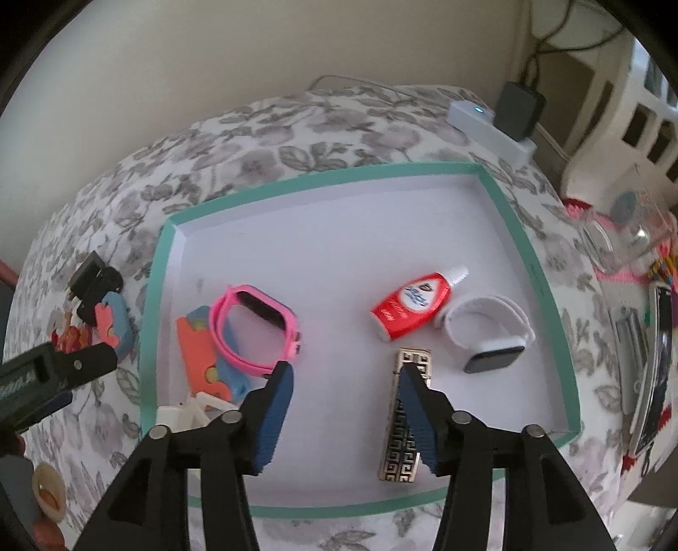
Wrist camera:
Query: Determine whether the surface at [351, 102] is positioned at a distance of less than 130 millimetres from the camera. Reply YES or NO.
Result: NO.
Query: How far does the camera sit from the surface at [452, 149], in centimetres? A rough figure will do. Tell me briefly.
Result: From the viewpoint of this photo, the surface at [452, 149] is 23 centimetres away.
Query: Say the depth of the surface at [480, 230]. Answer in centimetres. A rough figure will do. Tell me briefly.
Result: The surface at [480, 230] is at a depth of 19 centimetres.
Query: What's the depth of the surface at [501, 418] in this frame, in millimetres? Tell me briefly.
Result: Seen from the camera, the surface at [501, 418] lies at a depth of 134 millimetres.
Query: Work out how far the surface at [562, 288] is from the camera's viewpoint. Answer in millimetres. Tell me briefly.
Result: Seen from the camera, the surface at [562, 288] lies at a depth of 164 millimetres.
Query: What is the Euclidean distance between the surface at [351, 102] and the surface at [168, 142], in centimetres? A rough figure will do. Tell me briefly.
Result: The distance separating the surface at [351, 102] and the surface at [168, 142] is roughly 31 centimetres.
